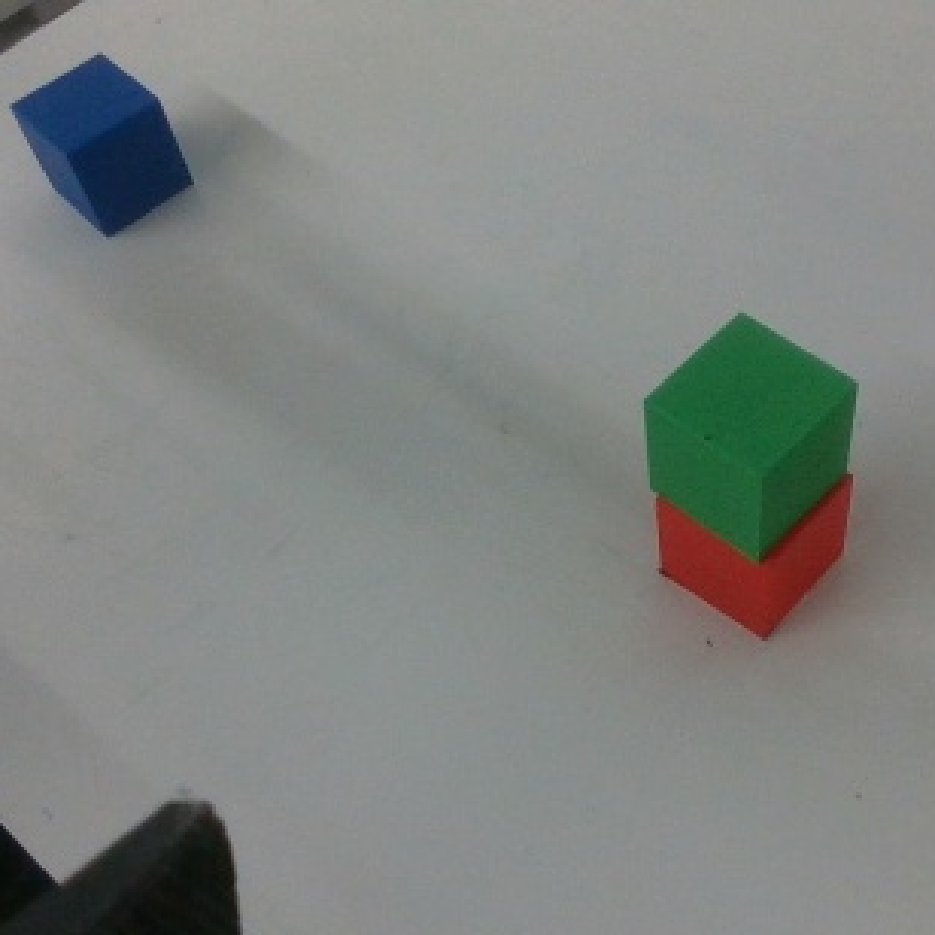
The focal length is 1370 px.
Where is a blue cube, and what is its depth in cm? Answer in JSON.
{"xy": [95, 122], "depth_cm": 60.6}
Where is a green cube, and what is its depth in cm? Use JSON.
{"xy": [748, 414], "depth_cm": 43.2}
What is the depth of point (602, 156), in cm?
65.0
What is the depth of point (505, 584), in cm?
52.2
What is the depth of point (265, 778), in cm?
48.5
